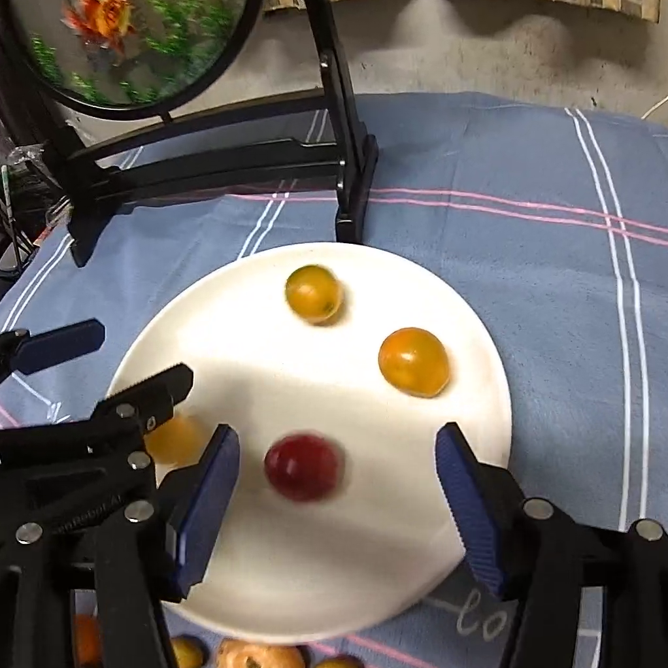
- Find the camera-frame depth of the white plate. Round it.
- I'd estimate 19 cm.
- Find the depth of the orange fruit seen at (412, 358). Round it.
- I'd estimate 22 cm.
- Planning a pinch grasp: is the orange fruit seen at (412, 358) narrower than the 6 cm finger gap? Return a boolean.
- True
